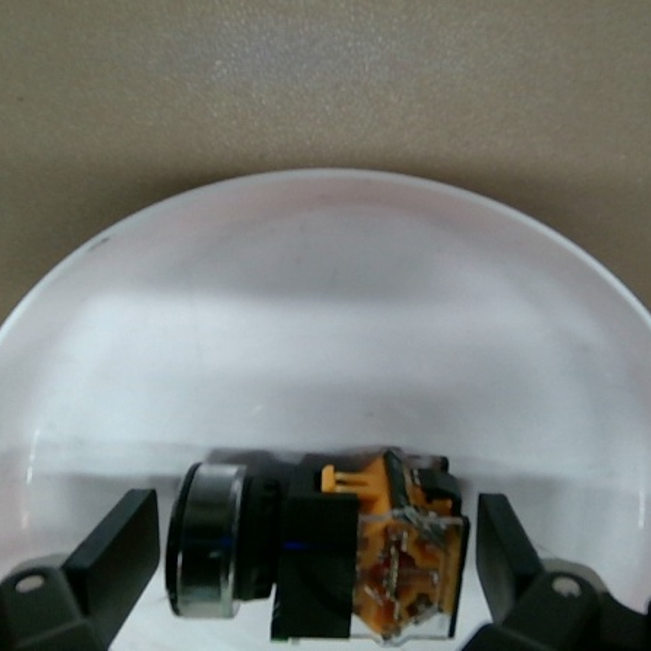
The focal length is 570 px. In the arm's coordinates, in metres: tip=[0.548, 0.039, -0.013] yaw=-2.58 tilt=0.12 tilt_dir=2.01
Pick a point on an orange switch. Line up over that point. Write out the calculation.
Orange switch: pixel (393, 565)
Spot straight below the gripper: (323, 508)
Offset right in the image ~ 0.019 m
Offset up in the image ~ 0.009 m, ignoring height (the point only appears below the landing spot because of the viewpoint)
Image right, in the arm's axes = (cos(yaw), sin(yaw)) = (cos(-2.58), sin(-2.58)) = (-0.846, -0.533)
Image up, in the arm's axes = (-sin(yaw), cos(yaw)) = (0.533, -0.846)
Move = offset right * image right + offset up * image up = 0.019 * (-0.846, -0.533) + 0.009 * (0.533, -0.846) = (-0.011, -0.018) m
Goal = tip + move = (0.548, 0.039) + (-0.011, -0.018) = (0.537, 0.021) m
Distance to move = sqrt((-0.011)**2 + (-0.018)**2) = 0.021 m
Lined up to begin with (within 0.02 m)? 0.021 >= 0.02, so no
